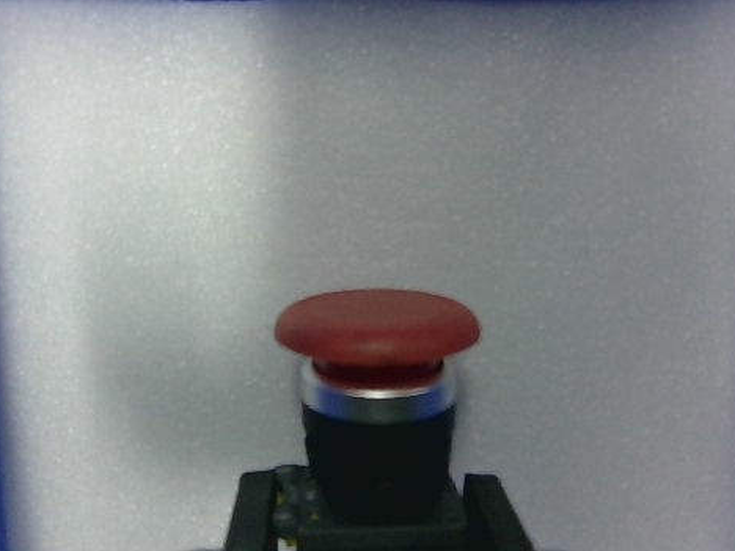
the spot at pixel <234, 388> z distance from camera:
6.5 in
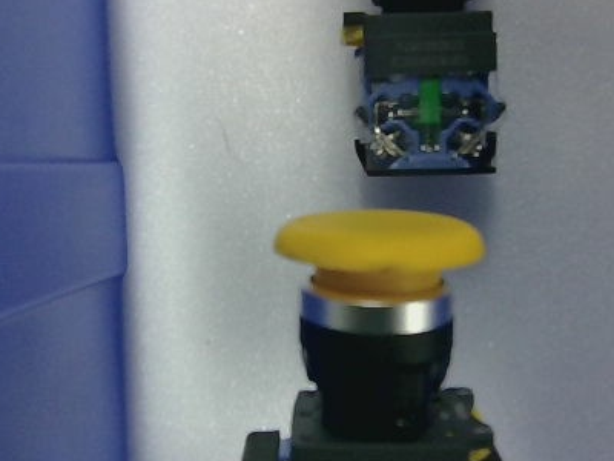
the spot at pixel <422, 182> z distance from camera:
8.1 in
